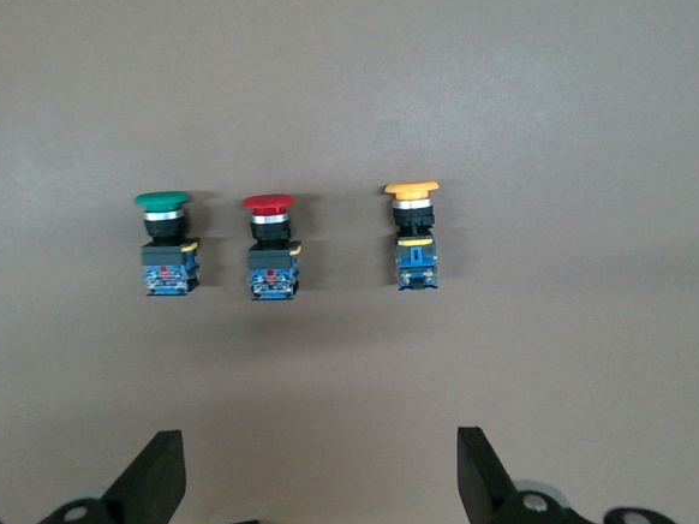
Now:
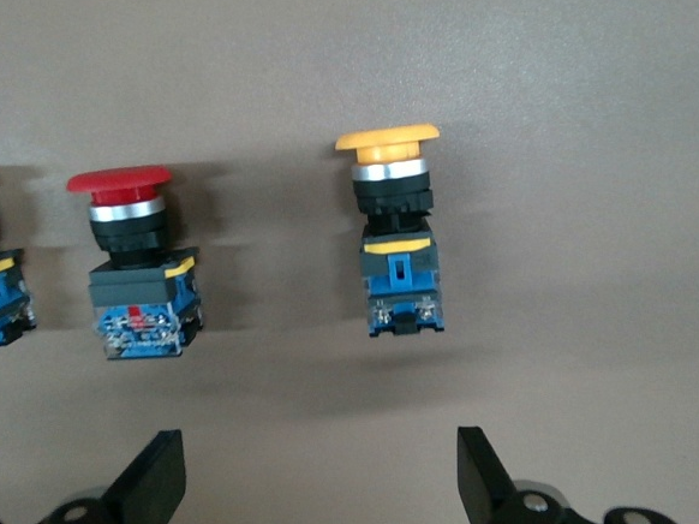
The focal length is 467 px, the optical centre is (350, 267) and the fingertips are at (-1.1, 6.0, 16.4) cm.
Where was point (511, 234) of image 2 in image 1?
[476, 240]
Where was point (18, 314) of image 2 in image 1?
[193, 275]
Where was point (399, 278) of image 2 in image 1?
[415, 259]
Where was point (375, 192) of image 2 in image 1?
[404, 215]
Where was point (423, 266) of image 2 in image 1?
[428, 253]
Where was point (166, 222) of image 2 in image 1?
[289, 226]
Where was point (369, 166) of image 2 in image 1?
[402, 201]
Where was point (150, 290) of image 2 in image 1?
[282, 261]
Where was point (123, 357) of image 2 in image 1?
[260, 299]
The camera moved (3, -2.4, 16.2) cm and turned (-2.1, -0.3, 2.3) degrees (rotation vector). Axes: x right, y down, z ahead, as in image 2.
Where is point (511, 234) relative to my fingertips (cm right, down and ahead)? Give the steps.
Match in image 1: (476, 240)
Lens distortion: small
Without the rotation = (476, 240) rotated by (2.1, 0.3, -2.3) degrees = (477, 218)
Disparity in x = 477 - 511 = -34 px
Pixels from centre = 477 - 350 = 127 px
Depth = (focal length · move right - pixels from centre · move ahead) / disparity = (467 · 3 - 127 · 16.2) / (-34) = (1401 - 2057.4) / (-34) = -656.4 / (-34) = 19.3 cm
Right of the camera = (x - centre x) · depth / focal length = (511 - 350) · 19.3 / 467 = 6.7 cm
Down from the camera = (y - centre y) · depth / focal length = (234 - 267) · 19.3 / 467 = -1.4 cm
Offset = (right, down, depth) - fingertips = (6.7, -1.4, 19.3) - (-1.1, 6.0, 16.4) = (7.8, -7.4, 2.9) cm
Between the fingers? no
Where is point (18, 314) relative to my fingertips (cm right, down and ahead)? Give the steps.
Match in image 1: (193, 275)
Lens distortion: small
Without the rotation = (193, 275) rotated by (2.1, 0.3, -2.3) degrees = (196, 264)
Disparity in x = 196 - 18 = 178 px
Pixels from centre = 196 - 350 = -154 px
Depth = (focal length · move right - pixels from centre · move ahead) / disparity = (467 · 3 - (-154) · 16.2) / 178 = (1401 - (-2494.8)) / 178 = 3895.8 / 178 = 21.9 cm
Right of the camera ≈ -15.8 cm
Down from the camera ≈ 2.2 cm
Offset = (right, down, depth) - fingertips = (-15.8, 2.2, 21.9) - (-1.1, 6.0, 16.4) = (-14.7, -3.8, 5.5) cm
Between the fingers? no
